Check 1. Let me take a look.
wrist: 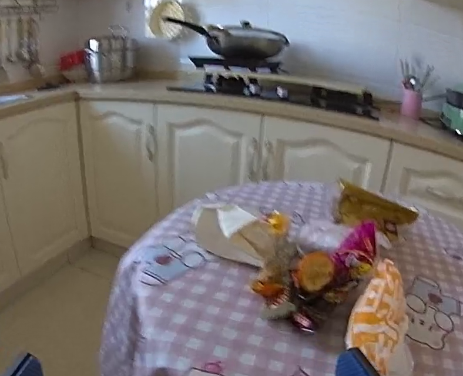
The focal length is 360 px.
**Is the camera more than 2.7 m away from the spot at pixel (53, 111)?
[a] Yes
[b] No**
b

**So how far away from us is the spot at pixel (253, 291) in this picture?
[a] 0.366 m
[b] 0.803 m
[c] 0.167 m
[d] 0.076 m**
a

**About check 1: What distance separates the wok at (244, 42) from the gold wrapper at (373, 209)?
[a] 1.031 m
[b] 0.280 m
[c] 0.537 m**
a

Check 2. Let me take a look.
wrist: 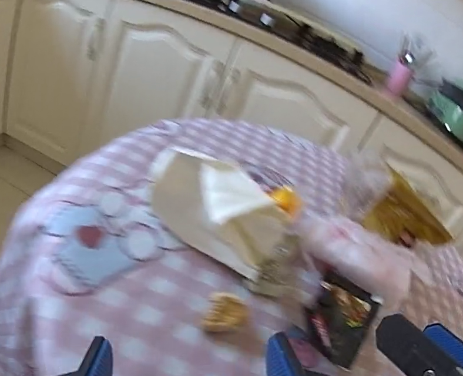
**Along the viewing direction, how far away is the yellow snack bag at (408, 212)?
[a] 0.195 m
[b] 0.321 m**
b

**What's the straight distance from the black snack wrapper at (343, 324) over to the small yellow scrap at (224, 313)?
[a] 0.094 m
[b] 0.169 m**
a

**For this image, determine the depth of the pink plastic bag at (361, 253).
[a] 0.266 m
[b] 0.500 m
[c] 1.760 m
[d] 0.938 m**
a

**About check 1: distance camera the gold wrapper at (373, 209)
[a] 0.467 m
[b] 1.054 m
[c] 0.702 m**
a

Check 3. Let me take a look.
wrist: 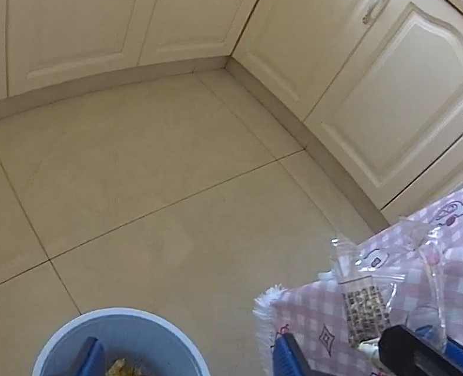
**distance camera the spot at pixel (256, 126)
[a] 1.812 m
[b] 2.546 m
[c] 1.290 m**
c

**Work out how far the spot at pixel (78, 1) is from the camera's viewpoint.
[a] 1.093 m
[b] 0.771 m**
b

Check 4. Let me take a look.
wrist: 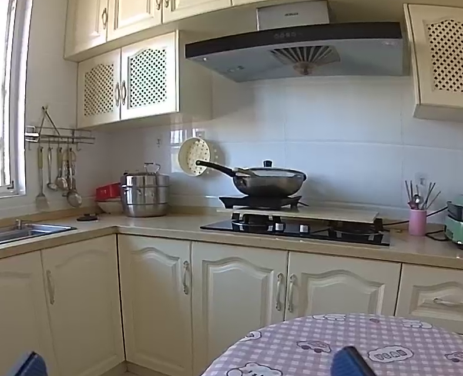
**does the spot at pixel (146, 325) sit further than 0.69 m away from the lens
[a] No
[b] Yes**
b

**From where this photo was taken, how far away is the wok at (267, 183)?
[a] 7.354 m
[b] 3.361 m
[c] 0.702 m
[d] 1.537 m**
d

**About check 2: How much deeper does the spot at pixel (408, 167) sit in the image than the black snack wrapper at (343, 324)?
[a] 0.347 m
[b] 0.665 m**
b

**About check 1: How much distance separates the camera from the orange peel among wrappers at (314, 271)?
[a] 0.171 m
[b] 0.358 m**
b

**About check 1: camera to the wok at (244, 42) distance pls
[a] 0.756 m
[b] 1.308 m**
b

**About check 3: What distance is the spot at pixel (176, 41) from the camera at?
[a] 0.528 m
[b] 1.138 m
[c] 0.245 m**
b

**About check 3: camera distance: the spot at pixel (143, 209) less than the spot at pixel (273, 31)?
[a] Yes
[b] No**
a

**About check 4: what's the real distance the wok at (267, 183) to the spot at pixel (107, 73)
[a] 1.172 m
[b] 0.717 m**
a

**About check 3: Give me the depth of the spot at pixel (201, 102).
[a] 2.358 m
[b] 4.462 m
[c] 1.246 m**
c

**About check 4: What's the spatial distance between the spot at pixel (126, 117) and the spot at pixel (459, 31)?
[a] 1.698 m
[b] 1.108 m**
a

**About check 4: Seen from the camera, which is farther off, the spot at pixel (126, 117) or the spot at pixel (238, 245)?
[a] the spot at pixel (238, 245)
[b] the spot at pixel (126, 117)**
b

